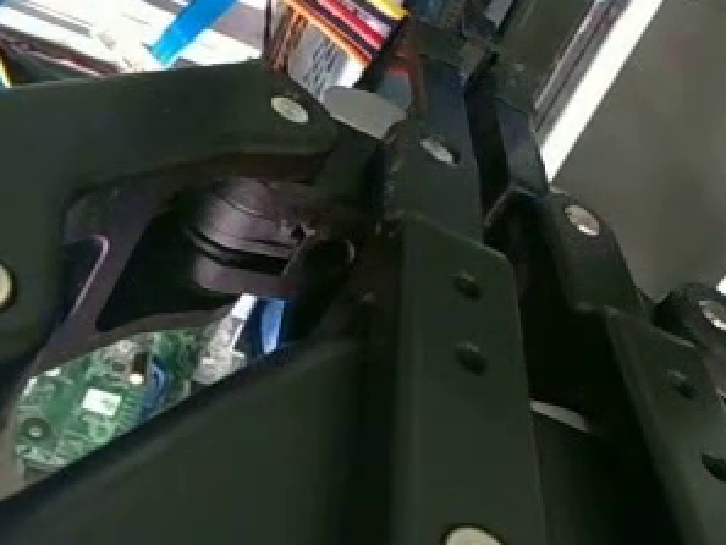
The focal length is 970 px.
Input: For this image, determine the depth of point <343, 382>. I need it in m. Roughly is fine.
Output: About 0.09 metres.
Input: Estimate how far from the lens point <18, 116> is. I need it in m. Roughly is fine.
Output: About 0.09 metres.
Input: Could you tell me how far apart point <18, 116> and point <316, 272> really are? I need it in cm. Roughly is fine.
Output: About 4 centimetres.
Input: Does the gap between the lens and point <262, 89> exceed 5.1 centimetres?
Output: Yes.
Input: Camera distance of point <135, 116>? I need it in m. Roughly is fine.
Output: About 0.10 metres.
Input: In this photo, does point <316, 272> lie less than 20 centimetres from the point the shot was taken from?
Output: Yes.
